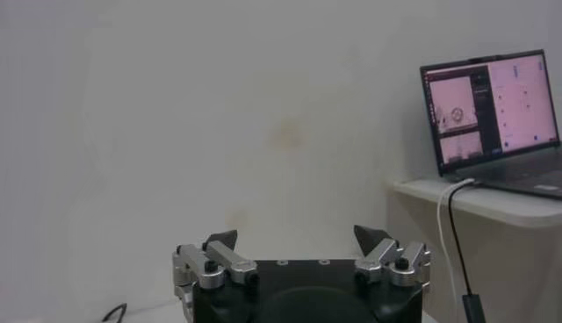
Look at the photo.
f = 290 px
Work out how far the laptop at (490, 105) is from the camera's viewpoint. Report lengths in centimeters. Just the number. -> 70.9
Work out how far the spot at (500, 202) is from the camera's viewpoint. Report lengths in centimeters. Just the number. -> 46.8
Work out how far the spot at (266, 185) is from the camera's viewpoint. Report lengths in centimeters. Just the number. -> 66.9
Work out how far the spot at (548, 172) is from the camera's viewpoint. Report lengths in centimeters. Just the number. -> 54.0
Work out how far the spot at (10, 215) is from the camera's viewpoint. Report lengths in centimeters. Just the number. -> 57.1
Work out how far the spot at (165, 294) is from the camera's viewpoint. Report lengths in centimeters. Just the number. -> 64.0
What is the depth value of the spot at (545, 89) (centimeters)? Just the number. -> 74.9
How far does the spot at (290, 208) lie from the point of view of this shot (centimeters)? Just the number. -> 68.5
